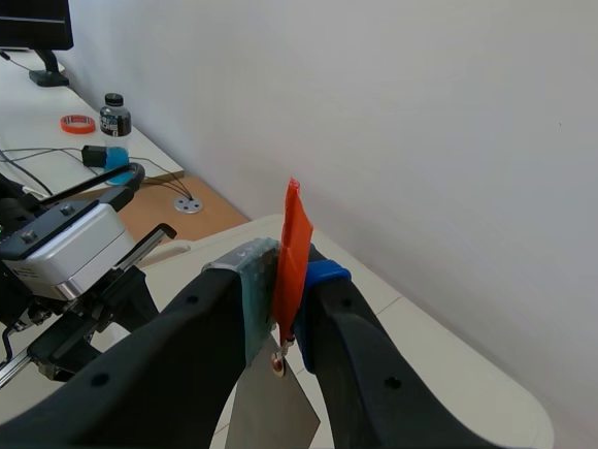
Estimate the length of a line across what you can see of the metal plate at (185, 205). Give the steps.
Physical span ≈ 7.3 cm
Edge pixels: (173, 203), (201, 207)
Span in the image = √((201 − 173)² + (207 − 203)²) = 28 px
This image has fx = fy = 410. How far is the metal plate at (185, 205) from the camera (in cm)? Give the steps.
Distance = focal length × physical span / span in the image = 410 × 7.3 / 28 = 106.9 cm
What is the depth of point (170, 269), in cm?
58.5
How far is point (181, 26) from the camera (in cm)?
101.4
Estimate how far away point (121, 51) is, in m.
1.248
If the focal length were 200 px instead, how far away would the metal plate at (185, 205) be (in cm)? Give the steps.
Distance = focal length × physical span / span in the image = 200 × 7.3 / 28 = 52.1 cm
